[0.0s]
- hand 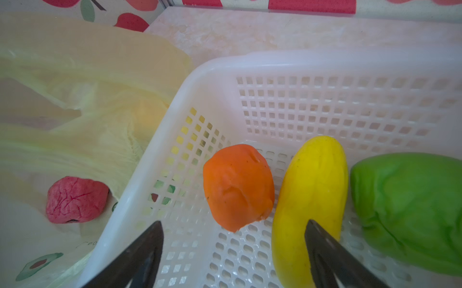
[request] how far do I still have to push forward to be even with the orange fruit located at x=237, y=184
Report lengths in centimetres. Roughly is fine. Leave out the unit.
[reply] 4
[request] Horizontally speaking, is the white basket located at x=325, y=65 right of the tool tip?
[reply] Yes
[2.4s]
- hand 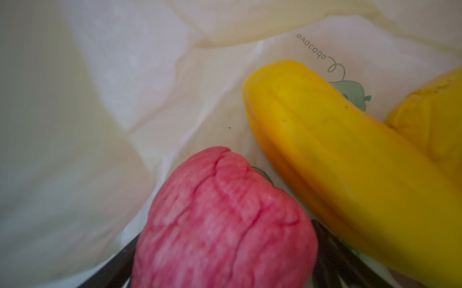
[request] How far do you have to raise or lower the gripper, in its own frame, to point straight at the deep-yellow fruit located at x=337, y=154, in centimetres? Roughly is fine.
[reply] up 5
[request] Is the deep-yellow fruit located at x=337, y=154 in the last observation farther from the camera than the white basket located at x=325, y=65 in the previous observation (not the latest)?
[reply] No
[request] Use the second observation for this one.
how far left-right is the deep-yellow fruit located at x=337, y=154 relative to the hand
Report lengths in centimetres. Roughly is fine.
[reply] right 5
